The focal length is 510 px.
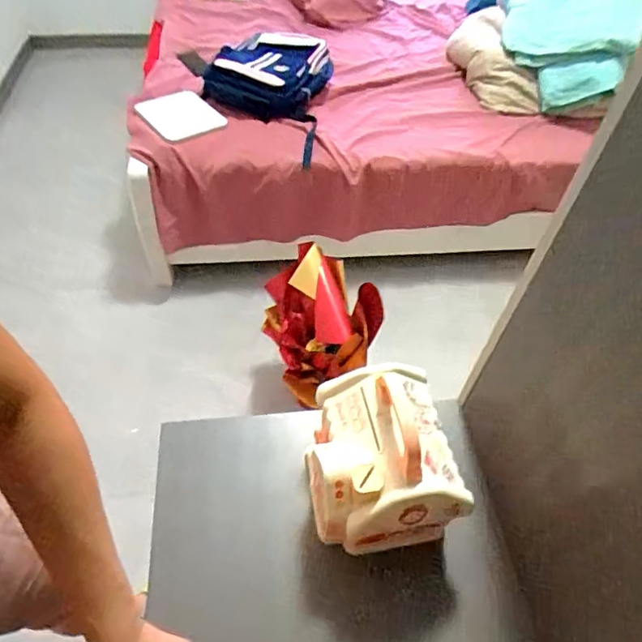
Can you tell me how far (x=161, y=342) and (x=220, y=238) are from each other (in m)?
0.40

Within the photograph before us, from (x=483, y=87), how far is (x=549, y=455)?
1.24m

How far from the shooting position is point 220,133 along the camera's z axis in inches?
60.66

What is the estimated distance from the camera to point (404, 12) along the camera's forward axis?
182.4 centimetres

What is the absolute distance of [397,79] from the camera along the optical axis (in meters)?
1.59

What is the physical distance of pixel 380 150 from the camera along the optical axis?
1.41m

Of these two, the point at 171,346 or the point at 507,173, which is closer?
the point at 507,173

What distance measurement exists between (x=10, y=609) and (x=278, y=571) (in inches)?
12.62

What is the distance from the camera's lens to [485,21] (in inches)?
56.99

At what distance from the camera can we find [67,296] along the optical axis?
5.846 feet

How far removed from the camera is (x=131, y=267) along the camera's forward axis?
68.60 inches

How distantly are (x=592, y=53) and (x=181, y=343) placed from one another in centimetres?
143.9

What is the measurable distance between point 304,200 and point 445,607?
125.0 centimetres

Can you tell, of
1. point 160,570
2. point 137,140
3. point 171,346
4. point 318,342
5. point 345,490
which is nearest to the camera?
point 345,490

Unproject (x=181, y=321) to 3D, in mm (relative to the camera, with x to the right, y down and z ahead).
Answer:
(-462, 1, 1683)

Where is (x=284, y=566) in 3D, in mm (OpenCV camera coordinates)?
(-46, 306, 633)

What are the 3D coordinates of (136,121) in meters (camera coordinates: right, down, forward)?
(-0.542, -0.585, 1.489)

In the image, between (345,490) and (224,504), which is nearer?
(345,490)

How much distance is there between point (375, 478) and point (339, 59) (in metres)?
1.69

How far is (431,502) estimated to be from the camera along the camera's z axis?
0.52m

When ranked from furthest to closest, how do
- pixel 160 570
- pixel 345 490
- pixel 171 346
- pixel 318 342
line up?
pixel 171 346
pixel 318 342
pixel 160 570
pixel 345 490

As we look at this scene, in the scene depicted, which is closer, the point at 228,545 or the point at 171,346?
the point at 228,545

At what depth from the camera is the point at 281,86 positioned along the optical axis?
1.46 metres
